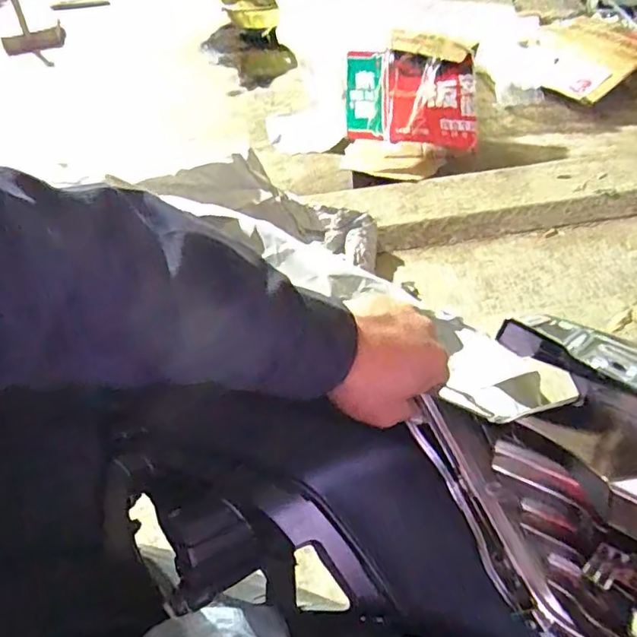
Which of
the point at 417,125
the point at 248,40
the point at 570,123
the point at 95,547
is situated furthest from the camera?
the point at 248,40

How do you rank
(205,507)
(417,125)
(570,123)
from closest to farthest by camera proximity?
(205,507), (417,125), (570,123)

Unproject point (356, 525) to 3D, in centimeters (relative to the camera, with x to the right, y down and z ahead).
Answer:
(4.0, 21.5, 58.1)

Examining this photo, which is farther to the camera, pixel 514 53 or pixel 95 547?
pixel 514 53

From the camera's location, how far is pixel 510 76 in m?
1.71

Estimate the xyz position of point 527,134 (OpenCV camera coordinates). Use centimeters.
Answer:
(58.8, -51.9, 157.9)

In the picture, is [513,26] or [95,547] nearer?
[95,547]

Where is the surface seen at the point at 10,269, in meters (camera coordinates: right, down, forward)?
(-0.159, -0.025, 0.289)

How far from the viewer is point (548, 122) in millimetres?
1607

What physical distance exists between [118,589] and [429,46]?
1424mm

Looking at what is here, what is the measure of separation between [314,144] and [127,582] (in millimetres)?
1289

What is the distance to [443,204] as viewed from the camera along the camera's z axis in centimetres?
130.4

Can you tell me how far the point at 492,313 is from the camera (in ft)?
3.63

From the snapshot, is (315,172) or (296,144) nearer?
(315,172)

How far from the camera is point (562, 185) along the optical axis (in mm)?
1335

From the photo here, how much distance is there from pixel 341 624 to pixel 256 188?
3.124ft

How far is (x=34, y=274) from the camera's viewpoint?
29.8 cm

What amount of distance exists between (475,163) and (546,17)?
1.19 meters

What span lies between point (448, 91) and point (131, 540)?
129.9cm

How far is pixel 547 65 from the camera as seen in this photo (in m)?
1.68

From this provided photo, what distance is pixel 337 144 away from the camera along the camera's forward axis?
5.159ft

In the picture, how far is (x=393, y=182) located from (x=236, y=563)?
1.08 metres

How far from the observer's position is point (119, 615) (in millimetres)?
664
